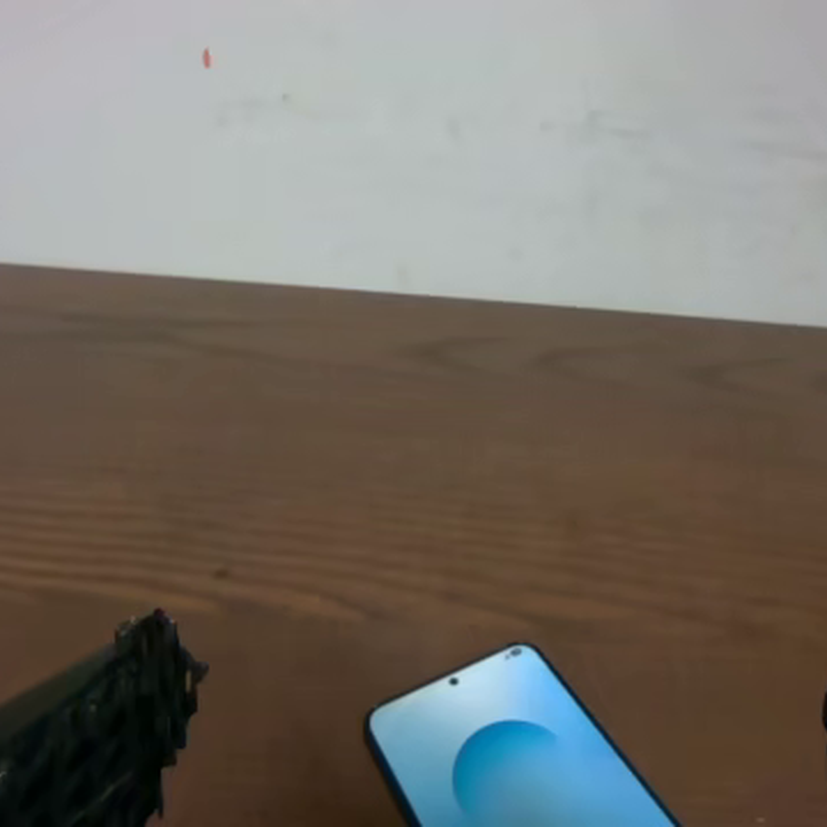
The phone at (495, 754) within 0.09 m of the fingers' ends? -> No
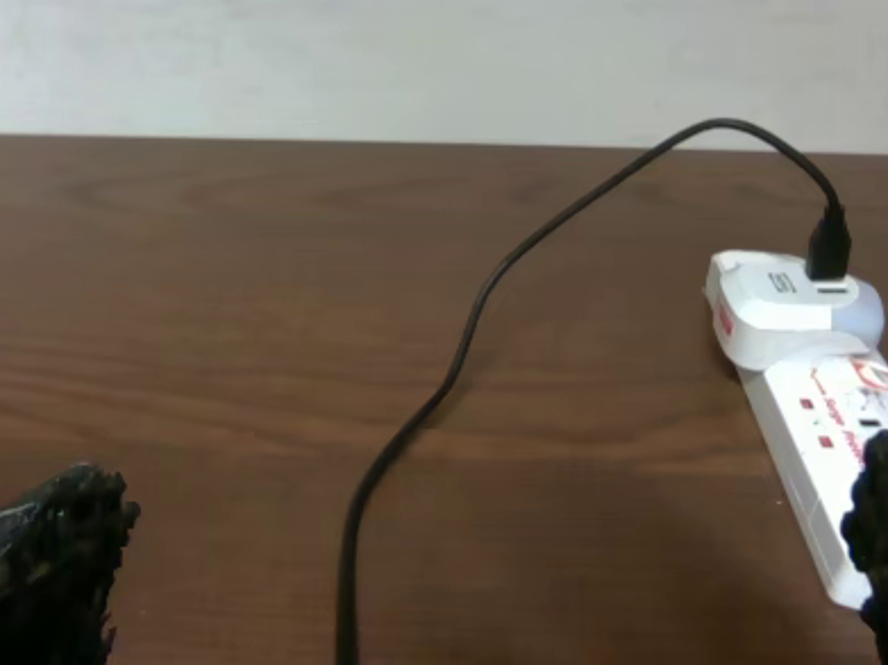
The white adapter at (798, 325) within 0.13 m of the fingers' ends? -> No
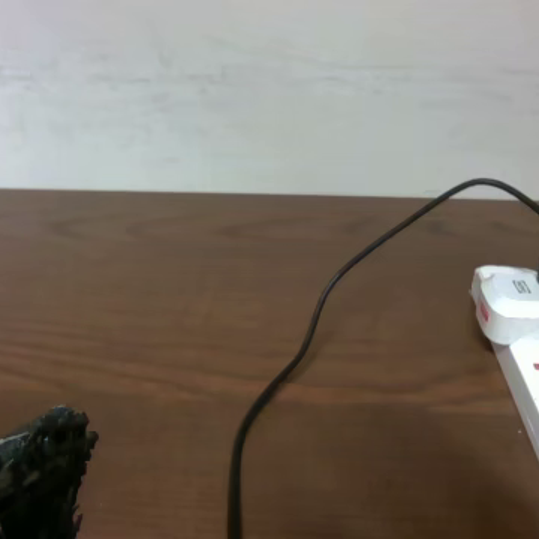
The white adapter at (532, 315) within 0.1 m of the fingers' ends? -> No
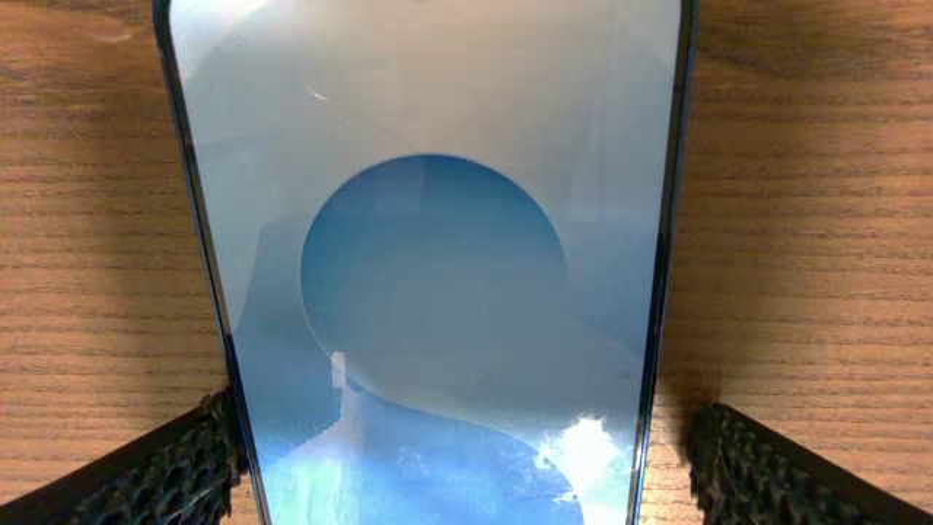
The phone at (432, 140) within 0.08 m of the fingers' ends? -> Yes
